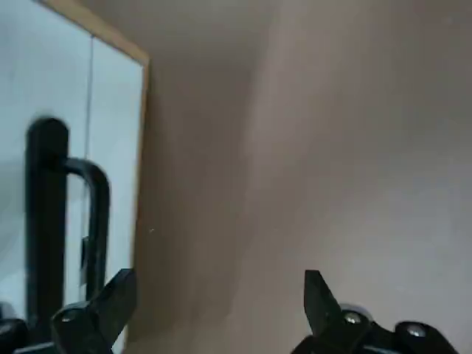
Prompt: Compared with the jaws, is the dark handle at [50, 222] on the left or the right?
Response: Left.

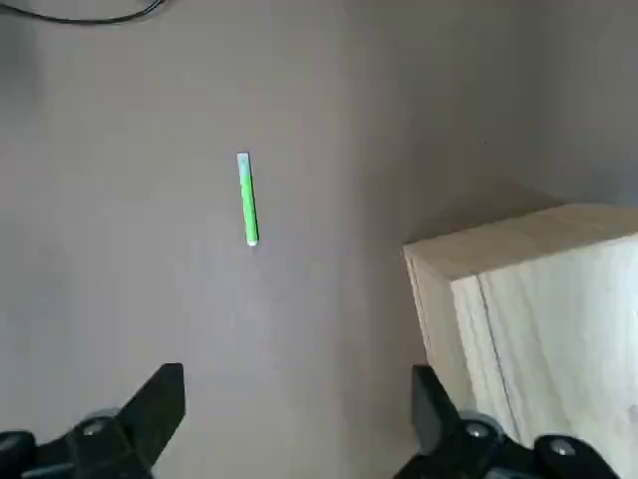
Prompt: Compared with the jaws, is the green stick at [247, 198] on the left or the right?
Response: Left.

